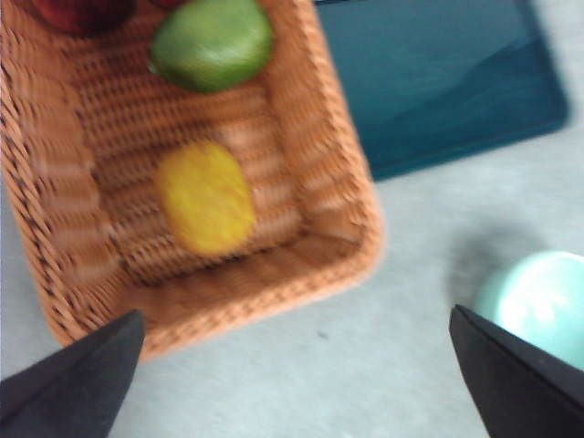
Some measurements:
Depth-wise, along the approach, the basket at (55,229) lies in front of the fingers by 10 cm.
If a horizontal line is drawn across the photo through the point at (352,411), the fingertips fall above it.
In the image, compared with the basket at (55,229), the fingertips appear lower.
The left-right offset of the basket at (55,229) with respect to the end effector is 13 cm left.
